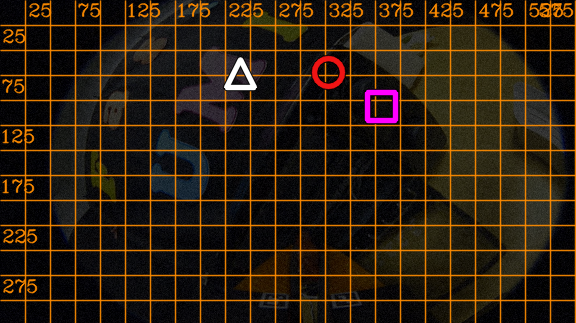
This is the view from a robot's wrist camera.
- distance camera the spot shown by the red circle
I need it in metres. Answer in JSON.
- {"result_m": 0.101}
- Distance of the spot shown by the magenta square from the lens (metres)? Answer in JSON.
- {"result_m": 0.105}
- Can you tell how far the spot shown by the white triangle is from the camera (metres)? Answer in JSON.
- {"result_m": 0.604}
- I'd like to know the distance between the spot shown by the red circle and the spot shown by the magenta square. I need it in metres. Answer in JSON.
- {"result_m": 0.044}
